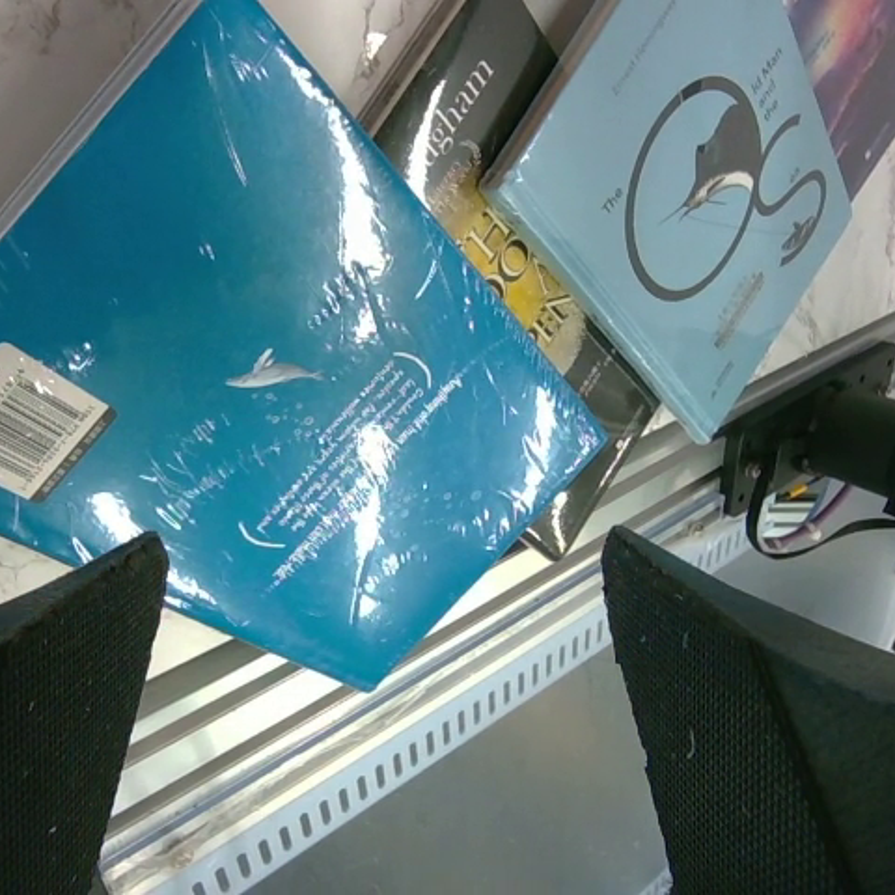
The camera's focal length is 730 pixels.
(1) To center the gripper on the black book at pixel (x=478, y=64), go left or right?
Solution: Right for the black book at pixel (x=478, y=64).
(2) From the fingertips, how far forward (along the gripper axis) is the bright blue book at pixel (x=217, y=340)? No need to be exact.
Solution: 3 inches along the approach axis.
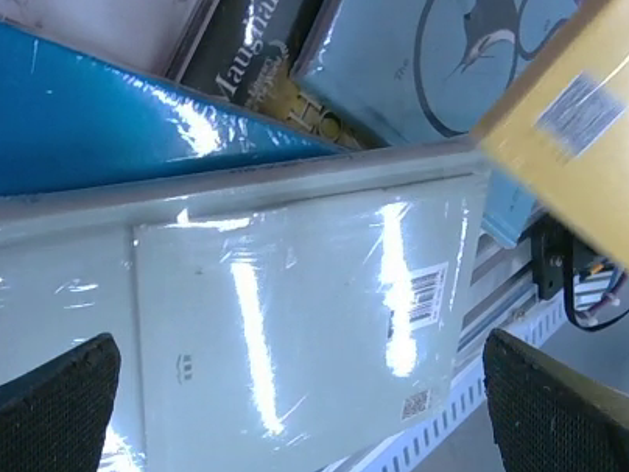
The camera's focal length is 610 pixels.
(3) To center the gripper on the black book at pixel (x=260, y=0), go left or right?
Solution: Left for the black book at pixel (x=260, y=0).
(4) From the fingertips, how far forward (along the gripper axis) is the black book at pixel (x=260, y=0)? No need to be exact.
Solution: 6 inches along the approach axis.
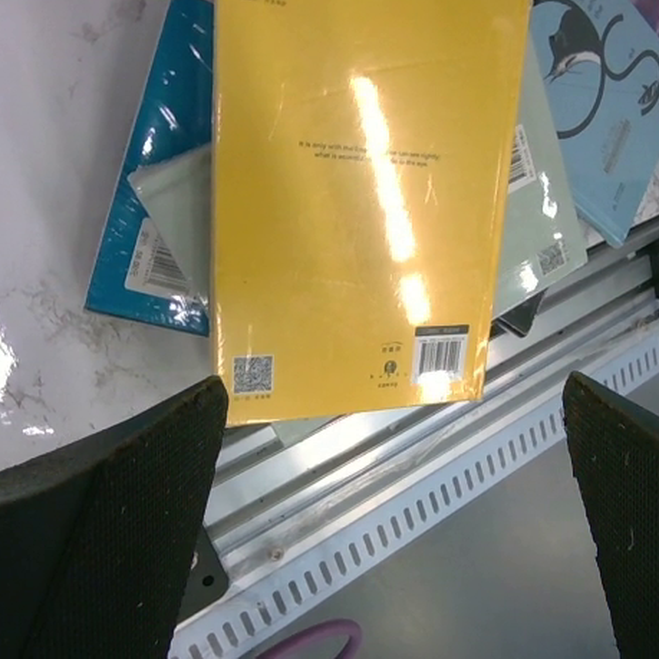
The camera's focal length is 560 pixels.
(5) To center the gripper on the yellow book at pixel (x=368, y=85), go left or right?
Solution: Left for the yellow book at pixel (x=368, y=85).
(6) From the fingertips, how far forward (along the gripper axis) is the bright blue book at pixel (x=138, y=284)? No need to be exact.
Solution: 4 inches along the approach axis.
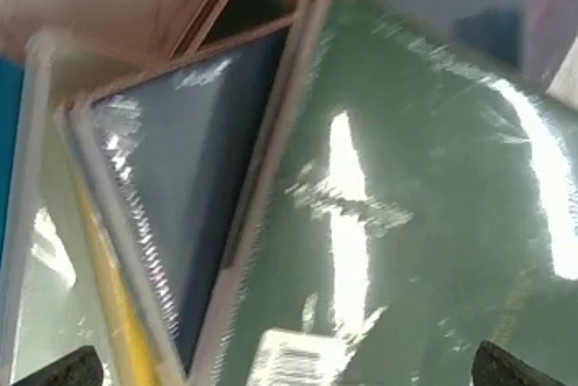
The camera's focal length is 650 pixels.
(7) To center the gripper on the teal book at pixel (x=437, y=209), go left or right?
Solution: Right for the teal book at pixel (x=437, y=209).
(8) From the fingertips, how far forward (along the gripper axis) is the teal book at pixel (x=437, y=209)? No need to be exact.
Solution: 3 inches along the approach axis.
